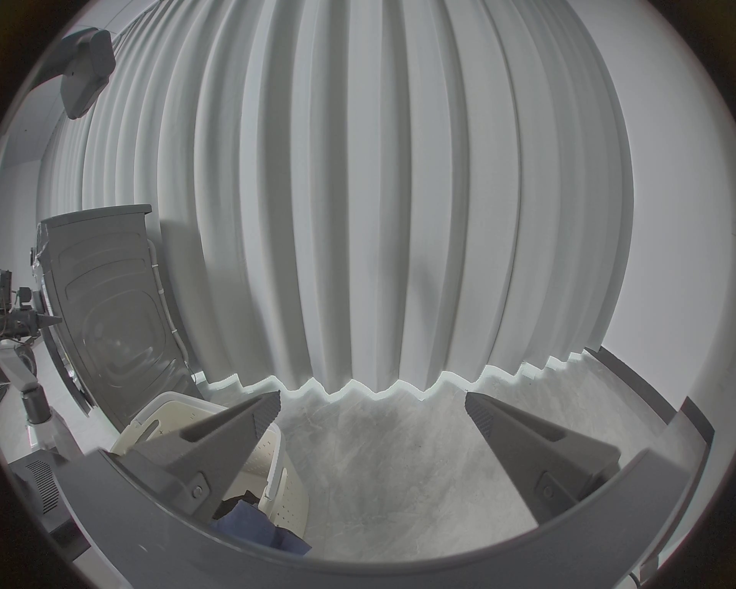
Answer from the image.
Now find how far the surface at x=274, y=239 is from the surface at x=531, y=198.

~0.941m.

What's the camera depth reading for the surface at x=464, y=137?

~0.522m.

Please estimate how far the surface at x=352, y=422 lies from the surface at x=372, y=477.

~0.229m.

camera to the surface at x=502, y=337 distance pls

~0.792m.

